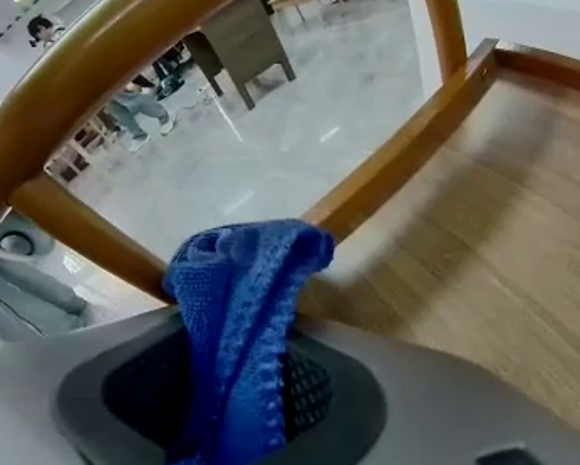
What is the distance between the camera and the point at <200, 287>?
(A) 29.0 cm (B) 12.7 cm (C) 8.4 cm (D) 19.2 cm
(C) 8.4 cm
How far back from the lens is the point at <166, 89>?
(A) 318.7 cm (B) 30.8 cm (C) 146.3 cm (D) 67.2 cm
(A) 318.7 cm
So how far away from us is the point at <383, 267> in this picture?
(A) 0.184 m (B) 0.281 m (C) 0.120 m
(C) 0.120 m
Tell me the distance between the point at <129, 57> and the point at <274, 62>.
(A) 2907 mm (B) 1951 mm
(B) 1951 mm
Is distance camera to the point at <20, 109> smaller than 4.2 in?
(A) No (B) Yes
(B) Yes
